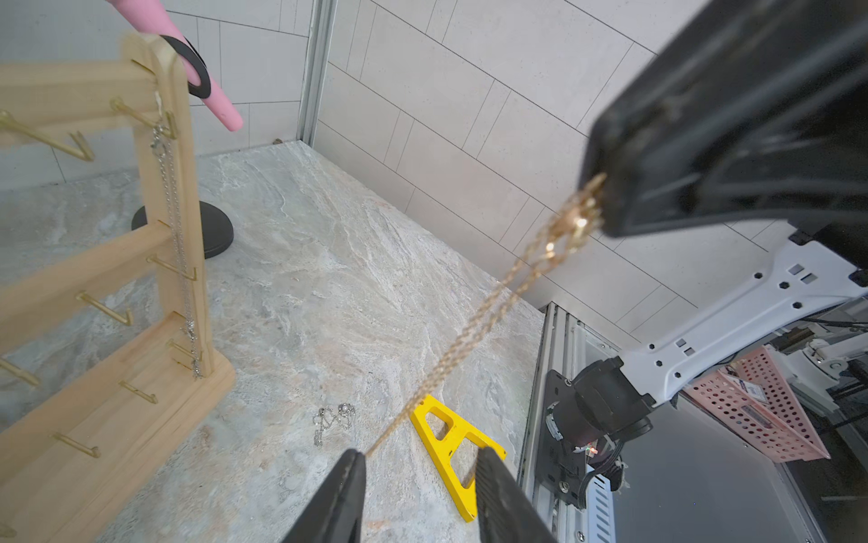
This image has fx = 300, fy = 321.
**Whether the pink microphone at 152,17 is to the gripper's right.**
no

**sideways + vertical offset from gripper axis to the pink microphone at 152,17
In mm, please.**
left by 238 mm; up by 165 mm

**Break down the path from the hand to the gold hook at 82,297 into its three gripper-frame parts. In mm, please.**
left by 181 mm; up by 10 mm; forward by 80 mm

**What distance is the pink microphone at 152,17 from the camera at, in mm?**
268 mm

